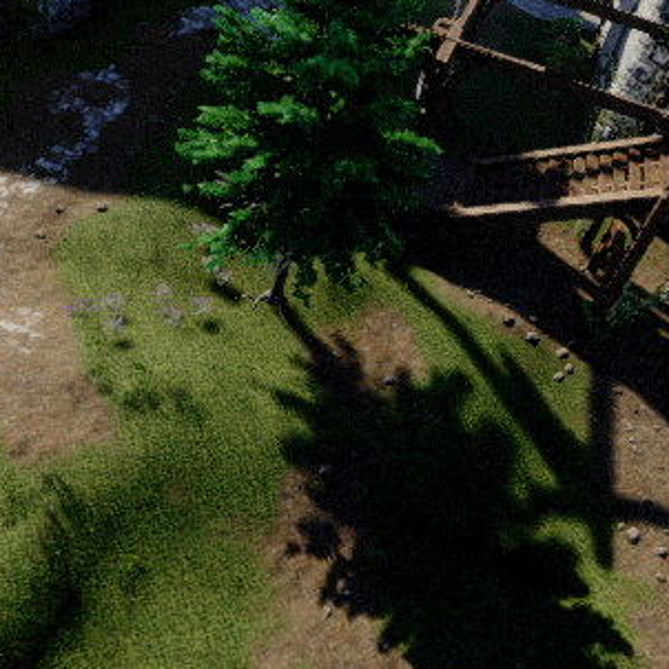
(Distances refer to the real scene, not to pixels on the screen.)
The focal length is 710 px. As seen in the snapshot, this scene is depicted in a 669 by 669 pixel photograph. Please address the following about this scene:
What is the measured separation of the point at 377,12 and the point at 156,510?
1055 centimetres

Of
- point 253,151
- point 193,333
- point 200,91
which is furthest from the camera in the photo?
point 200,91

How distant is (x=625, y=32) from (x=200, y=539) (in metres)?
26.2

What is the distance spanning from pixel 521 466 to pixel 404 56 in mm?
9697

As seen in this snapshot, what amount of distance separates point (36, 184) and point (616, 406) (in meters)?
17.2

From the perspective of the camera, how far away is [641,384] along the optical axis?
18.9 m

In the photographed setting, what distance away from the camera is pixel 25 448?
48.4 feet

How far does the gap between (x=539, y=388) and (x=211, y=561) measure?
9.02 meters

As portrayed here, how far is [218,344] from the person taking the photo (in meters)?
17.7

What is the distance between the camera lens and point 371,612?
14328mm

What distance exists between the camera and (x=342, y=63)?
462 inches

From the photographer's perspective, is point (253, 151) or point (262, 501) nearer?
point (253, 151)

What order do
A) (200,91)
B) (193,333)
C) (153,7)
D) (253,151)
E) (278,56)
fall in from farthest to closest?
(153,7) > (200,91) > (193,333) > (253,151) > (278,56)

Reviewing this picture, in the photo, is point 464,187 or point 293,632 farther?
point 464,187

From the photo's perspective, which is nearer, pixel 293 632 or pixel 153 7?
pixel 293 632

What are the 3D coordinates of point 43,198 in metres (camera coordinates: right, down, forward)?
(-8.08, -3.90, 20.54)

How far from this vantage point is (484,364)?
710 inches

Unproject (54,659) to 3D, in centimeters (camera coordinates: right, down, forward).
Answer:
(-475, 555, 1293)

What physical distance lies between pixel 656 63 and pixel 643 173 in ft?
21.1

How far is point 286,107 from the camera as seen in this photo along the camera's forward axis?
12.6 meters

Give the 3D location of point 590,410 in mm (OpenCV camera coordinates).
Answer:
(6669, 1934, 17910)

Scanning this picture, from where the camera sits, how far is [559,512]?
1629 cm

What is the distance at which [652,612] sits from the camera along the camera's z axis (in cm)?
1464
